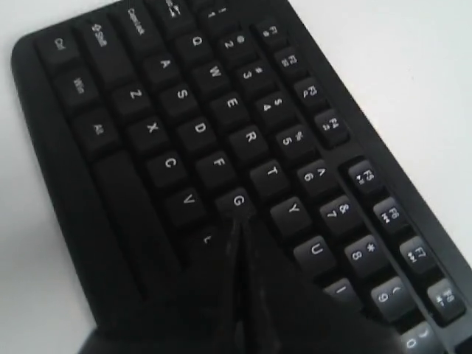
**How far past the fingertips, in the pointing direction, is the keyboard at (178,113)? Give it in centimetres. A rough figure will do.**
~6 centimetres

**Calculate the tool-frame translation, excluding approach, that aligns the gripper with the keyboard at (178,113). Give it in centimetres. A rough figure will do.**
left: 3 centimetres / up: 4 centimetres

